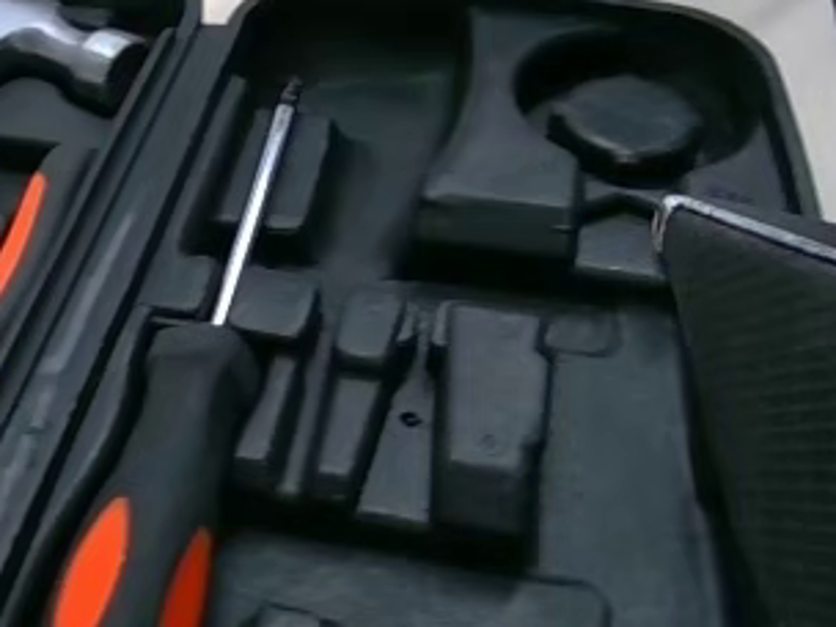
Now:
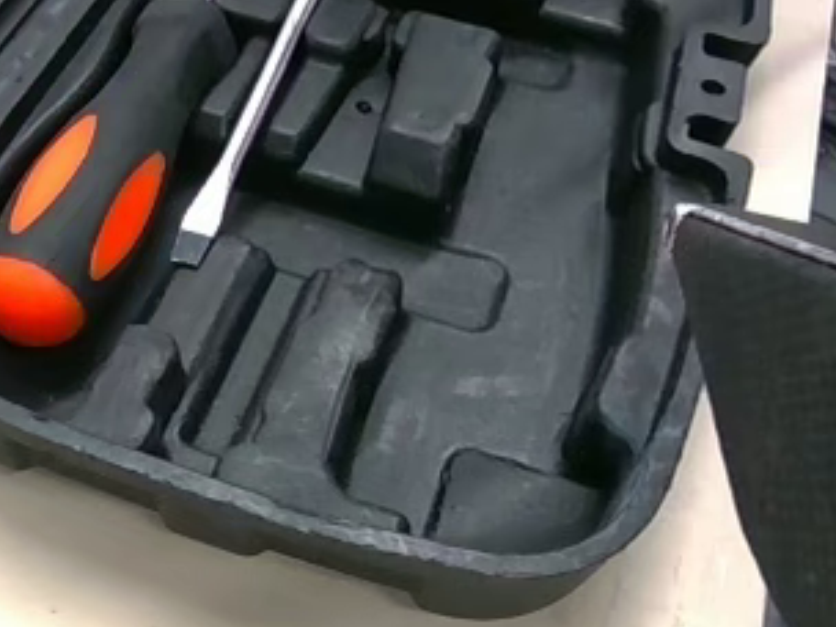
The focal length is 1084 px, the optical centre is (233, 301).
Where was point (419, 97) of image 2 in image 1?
[475, 417]
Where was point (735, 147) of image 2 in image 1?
hidden
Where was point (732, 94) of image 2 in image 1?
hidden
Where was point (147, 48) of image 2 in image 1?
[167, 399]
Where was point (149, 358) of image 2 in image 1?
out of view
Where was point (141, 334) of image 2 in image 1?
out of view
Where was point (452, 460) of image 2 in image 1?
out of view
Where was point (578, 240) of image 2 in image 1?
[676, 546]
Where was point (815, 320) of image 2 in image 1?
on the gripper
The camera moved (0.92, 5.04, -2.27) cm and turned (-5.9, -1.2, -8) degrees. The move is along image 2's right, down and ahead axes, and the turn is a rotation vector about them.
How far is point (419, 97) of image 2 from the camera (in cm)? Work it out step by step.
Match in image 1: (475, 417)
Lens distortion: small
With the camera's turn undone = (475, 417) rotated by (5.9, 1.2, 8) degrees = (486, 340)
Disparity in y = 340 - 97 = 243 px
Pixels from centre = 340 - 301 = 39 px
Depth = (focal length · move down - pixels from centre · move ahead) / disparity = (1084 · 5.04 - 39 · (-2.27)) / 243 = (5463.36 - (-88.53)) / 243 = 5551.89 / 243 = 22.8 cm
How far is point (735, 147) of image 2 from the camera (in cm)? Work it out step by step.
Match in image 1: hidden, so can't triangulate
Depth by eye ≈ 26.6 cm
